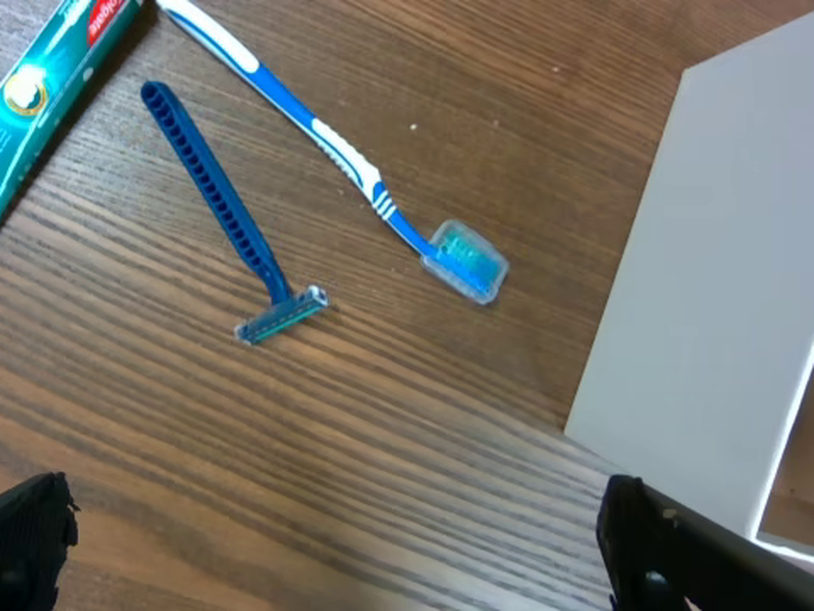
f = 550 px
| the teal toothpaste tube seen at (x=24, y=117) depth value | 8.3 in |
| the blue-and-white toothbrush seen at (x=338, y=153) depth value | 9.1 in |
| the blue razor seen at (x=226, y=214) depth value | 9.1 in |
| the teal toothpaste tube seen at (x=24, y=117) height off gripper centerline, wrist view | Up: 1.8 in |
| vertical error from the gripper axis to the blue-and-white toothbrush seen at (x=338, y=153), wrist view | Up: 1.1 in |
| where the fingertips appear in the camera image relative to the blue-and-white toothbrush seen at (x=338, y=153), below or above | Below |
